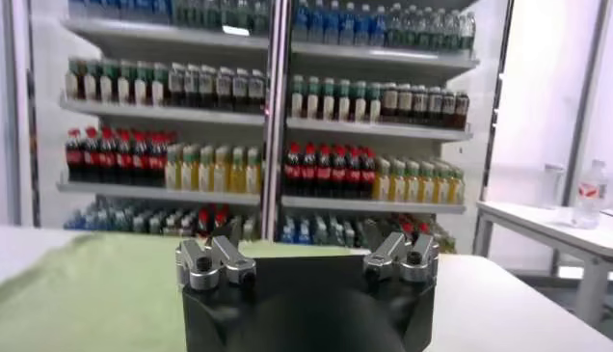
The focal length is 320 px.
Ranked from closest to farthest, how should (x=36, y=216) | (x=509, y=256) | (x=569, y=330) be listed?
1. (x=569, y=330)
2. (x=36, y=216)
3. (x=509, y=256)

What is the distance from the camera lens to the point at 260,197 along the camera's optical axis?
136.6cm

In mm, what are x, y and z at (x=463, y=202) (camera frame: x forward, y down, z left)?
(1508, 124, -747)

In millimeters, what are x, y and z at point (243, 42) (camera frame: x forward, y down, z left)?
(1440, -595, 283)

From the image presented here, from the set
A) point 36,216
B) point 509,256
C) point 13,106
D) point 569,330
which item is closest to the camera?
point 569,330

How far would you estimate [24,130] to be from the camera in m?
2.000

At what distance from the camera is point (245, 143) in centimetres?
174.7

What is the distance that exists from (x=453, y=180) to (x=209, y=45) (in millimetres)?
1305

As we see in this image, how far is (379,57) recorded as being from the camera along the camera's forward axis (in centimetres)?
146.9

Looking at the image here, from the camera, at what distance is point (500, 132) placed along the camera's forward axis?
2.101m

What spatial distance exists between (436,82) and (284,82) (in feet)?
3.052

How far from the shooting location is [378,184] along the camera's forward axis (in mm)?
1495

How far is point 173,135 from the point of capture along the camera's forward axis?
1624 millimetres

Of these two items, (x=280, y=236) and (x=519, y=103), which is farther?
(x=519, y=103)

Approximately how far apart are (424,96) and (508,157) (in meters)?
1.061

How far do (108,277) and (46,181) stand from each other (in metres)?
1.454

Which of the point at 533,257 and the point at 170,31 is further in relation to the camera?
the point at 533,257

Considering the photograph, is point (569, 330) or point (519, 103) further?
point (519, 103)

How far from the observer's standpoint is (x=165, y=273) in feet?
1.612

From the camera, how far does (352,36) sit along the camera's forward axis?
1490mm

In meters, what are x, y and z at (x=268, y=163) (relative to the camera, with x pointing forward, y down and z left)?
(1.355, -0.053, 0.161)

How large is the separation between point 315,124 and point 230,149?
16.56 inches

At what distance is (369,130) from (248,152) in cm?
56.4
